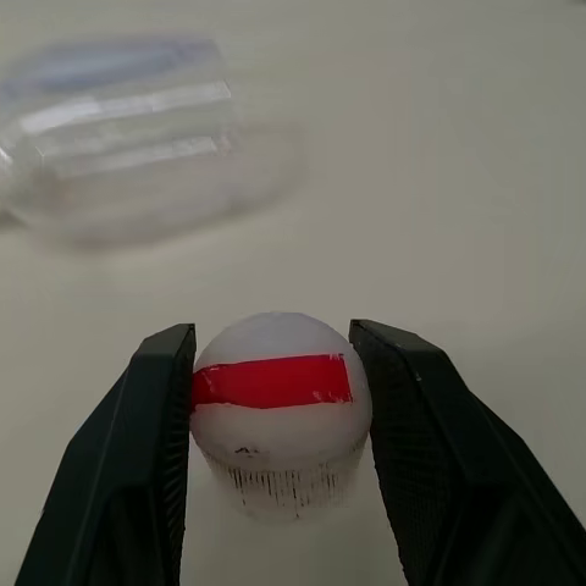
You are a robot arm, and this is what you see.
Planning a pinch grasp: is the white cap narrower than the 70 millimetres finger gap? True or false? true
